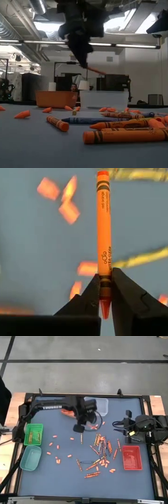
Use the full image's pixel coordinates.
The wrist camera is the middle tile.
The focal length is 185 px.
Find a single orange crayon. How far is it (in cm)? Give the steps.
Location: (103, 241)
Edges: (103, 171), (105, 318)
Span in the image = √((105 − 103)² + (318 − 171)²) = 147 px
Actual span ≈ 8.6 cm
Distance = focal length × actual span / span in the image = 185 × 8.6 / 147 = 10.8 cm
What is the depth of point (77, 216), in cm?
23.0
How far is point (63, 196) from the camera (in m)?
0.224
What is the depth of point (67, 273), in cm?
23.7
